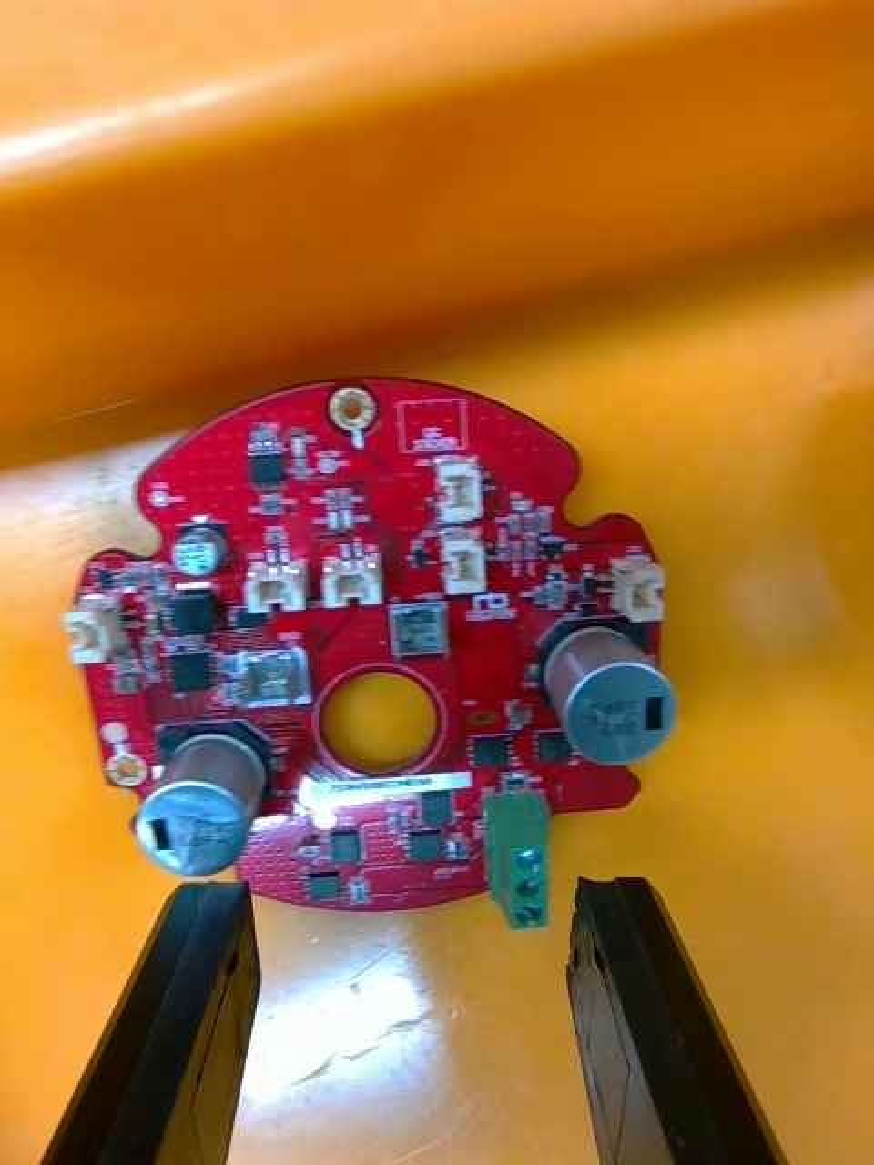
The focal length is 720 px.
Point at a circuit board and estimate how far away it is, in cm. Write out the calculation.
Position in the image: (286, 552)
Opposite edges: (75, 644), (658, 644)
Size in the image = 658 - 75 = 583 px
True size ~ 8.9 cm
Depth = focal length * true size / size in the image = 720 * 8.9 / 583 = 11.0 cm
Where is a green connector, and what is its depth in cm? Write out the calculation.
Position in the image: (518, 834)
Opposite edges: (517, 792), (517, 927)
Size in the image = 927 - 792 = 135 px
True size ~ 2.1 cm
Depth = focal length * true size / size in the image = 720 * 2.1 / 135 = 11.2 cm
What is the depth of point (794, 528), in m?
0.122
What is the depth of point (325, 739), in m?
0.118
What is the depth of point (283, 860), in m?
0.123
